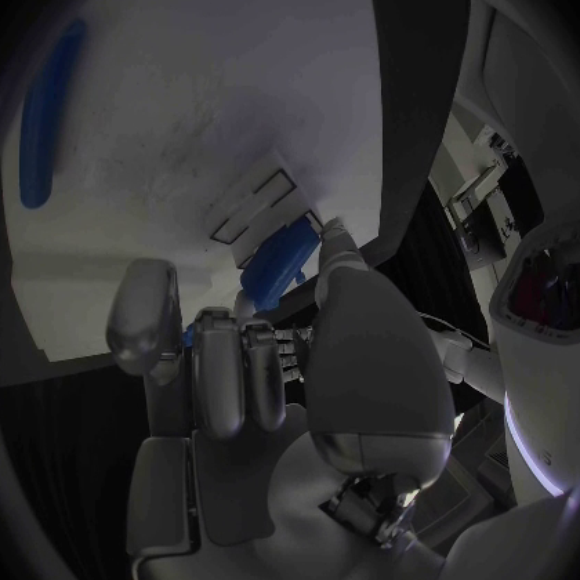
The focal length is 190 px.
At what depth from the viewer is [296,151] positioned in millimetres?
96

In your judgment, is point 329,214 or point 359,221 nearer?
point 329,214

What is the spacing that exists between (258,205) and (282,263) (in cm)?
3.6

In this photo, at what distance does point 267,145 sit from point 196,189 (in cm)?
4.2

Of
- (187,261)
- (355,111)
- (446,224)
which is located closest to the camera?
(355,111)

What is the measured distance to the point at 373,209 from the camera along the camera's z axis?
0.209m

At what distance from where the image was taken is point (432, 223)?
1.021m

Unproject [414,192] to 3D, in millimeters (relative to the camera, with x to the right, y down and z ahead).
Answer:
(177, -112, 217)

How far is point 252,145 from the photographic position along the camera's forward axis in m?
0.081

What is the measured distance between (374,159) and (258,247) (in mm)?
109

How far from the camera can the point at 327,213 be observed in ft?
0.560

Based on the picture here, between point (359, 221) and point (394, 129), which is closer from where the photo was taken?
point (394, 129)

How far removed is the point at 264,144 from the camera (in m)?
0.084

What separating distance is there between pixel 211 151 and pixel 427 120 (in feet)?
0.523

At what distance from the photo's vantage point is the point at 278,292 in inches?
5.18

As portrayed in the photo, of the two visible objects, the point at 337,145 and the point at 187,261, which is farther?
the point at 187,261

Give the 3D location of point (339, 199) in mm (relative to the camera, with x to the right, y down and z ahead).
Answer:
(44, -66, 158)

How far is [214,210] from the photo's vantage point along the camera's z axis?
4.12 inches

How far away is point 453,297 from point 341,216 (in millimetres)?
1283

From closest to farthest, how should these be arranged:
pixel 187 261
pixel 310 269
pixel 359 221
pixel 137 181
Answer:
1. pixel 137 181
2. pixel 187 261
3. pixel 359 221
4. pixel 310 269

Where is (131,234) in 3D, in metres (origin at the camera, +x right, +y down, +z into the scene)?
(-0.092, -0.027, 0.083)

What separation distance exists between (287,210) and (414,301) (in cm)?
126.6

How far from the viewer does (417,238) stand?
107.8 centimetres
